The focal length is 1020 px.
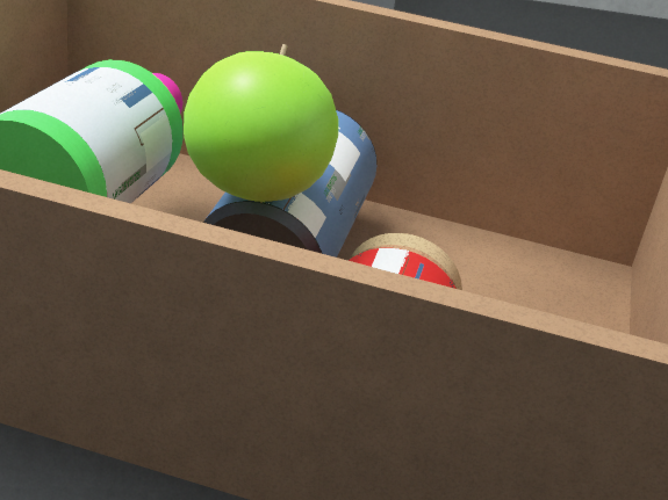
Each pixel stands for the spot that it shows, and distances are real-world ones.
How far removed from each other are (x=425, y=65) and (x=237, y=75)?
161 mm

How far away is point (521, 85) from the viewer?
560 mm

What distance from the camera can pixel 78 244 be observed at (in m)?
0.37

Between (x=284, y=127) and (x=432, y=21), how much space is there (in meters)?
0.16

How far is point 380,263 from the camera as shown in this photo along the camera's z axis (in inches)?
18.08

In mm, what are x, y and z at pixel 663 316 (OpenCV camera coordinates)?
(148, 30, 463)

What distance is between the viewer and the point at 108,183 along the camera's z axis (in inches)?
17.14

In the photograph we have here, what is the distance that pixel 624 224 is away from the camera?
588mm

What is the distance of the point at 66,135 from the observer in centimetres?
42.0

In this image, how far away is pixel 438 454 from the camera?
0.38 meters

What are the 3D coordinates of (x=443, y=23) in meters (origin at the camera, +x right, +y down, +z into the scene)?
(0.060, -0.124, 0.560)

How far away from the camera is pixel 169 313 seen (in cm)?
37.8

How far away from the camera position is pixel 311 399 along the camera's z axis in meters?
0.38

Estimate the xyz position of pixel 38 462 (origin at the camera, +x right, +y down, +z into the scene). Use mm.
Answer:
(-122, 88, 420)
